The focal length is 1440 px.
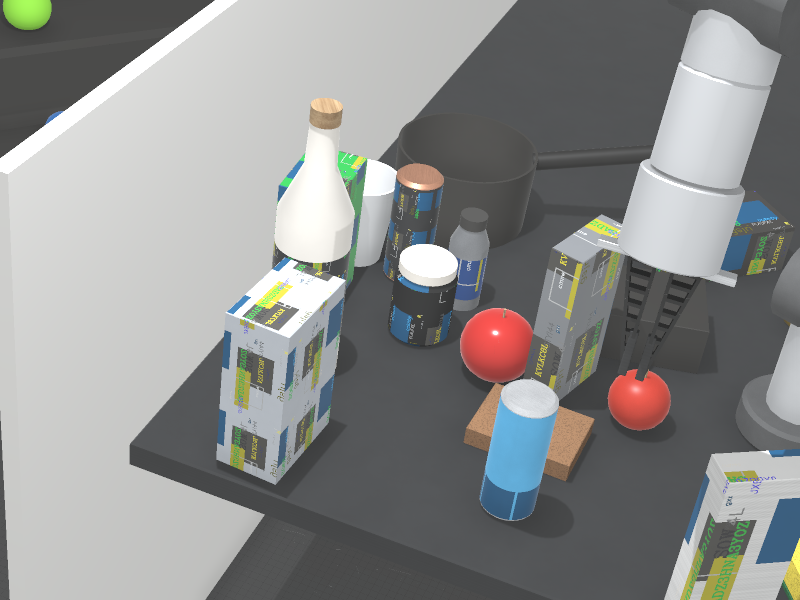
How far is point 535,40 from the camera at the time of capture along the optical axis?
7.321ft

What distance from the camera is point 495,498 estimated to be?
1.335 meters

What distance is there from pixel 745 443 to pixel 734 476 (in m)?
0.332

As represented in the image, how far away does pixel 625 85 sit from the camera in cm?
214.0

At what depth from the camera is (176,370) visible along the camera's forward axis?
69.19 inches

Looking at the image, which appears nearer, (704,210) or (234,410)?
(704,210)

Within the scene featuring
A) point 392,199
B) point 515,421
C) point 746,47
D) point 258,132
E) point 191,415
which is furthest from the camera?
point 258,132

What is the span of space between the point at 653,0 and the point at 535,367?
1137 millimetres

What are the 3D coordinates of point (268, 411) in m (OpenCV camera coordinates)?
(-0.119, 0.101, 1.306)

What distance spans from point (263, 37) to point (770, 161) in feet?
2.461

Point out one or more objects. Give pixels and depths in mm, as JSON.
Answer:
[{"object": "jar", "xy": [423, 295], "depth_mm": 1508}]

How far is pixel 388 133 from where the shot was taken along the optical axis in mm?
2312

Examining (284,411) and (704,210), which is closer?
(704,210)

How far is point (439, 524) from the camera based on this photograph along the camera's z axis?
1335mm

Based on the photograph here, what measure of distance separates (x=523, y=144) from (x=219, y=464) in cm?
62.7

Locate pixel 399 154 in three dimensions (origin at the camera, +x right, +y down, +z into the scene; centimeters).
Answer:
(-0.1, -17.3, 171.6)

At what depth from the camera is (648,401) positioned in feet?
4.742

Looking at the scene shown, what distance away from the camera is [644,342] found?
1.559 m
